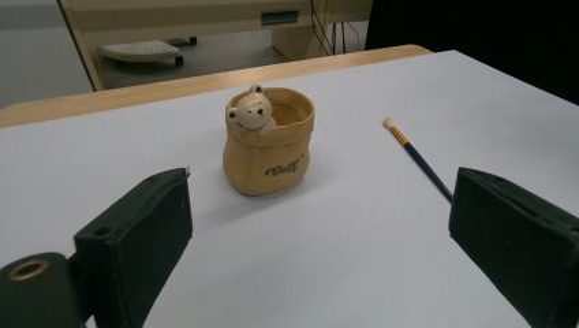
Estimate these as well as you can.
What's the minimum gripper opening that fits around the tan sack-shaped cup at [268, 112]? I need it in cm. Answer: Approximately 7.1 cm.
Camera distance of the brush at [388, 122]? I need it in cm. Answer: That's 38.9 cm.
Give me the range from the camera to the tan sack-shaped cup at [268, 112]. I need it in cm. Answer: 22.2 cm from the camera.
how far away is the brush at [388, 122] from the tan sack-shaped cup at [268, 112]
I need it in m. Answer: I'd say 0.223 m.
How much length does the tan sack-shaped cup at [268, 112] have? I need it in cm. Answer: Probably 10.0 cm.
